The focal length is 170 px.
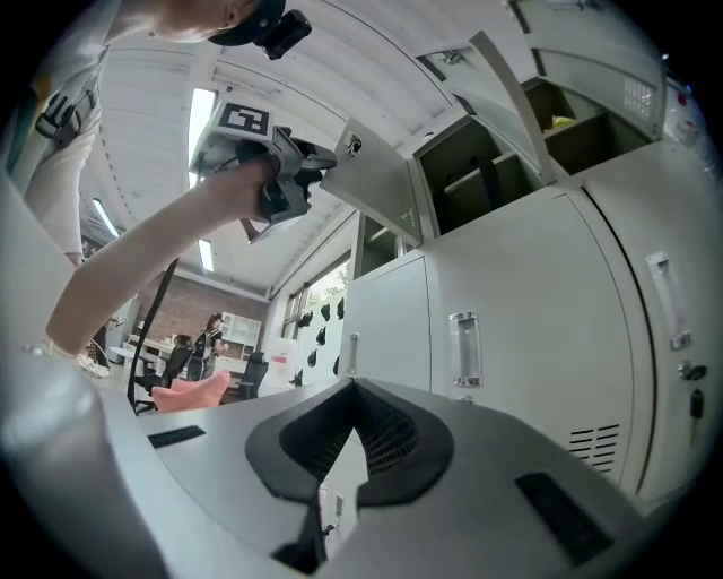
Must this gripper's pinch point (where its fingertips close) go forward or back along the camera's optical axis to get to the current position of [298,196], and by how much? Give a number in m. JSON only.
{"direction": "forward", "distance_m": 0.076}

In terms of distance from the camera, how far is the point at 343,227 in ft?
6.31

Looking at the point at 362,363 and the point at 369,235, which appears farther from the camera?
the point at 369,235

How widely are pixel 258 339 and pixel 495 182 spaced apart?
187.06 inches

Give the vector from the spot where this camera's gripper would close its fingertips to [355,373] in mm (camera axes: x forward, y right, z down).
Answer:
(295, -2, 147)

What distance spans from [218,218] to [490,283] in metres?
0.36

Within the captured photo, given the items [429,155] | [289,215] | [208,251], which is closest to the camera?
[289,215]

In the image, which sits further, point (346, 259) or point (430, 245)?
point (346, 259)

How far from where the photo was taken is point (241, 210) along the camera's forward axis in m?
0.16

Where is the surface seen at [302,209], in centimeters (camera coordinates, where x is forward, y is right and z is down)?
(18.2, -6.6, -9.8)

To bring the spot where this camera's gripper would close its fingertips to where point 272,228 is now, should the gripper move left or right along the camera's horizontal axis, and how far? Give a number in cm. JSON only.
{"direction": "left", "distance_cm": 9.0}

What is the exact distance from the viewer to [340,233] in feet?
6.58

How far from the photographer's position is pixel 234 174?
5.44 inches

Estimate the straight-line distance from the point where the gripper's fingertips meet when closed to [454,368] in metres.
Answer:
0.19

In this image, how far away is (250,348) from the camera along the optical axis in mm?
3641

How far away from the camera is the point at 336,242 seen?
2169mm

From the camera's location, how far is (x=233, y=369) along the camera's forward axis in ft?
10.41

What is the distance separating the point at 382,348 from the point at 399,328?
61 millimetres

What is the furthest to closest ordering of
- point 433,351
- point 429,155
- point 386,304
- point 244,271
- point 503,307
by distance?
point 244,271 > point 429,155 > point 386,304 > point 433,351 > point 503,307

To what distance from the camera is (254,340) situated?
3.78 metres

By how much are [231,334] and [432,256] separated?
460.5 cm

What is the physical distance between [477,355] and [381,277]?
28.8cm

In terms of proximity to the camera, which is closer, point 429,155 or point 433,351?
point 433,351

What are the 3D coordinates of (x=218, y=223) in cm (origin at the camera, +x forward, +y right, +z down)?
(14.6, -15.2, -7.6)

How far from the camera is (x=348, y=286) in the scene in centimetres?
55.9

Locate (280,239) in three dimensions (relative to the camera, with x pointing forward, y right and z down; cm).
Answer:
(254.7, -126.1, -87.6)

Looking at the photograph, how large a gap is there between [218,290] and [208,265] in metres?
1.19
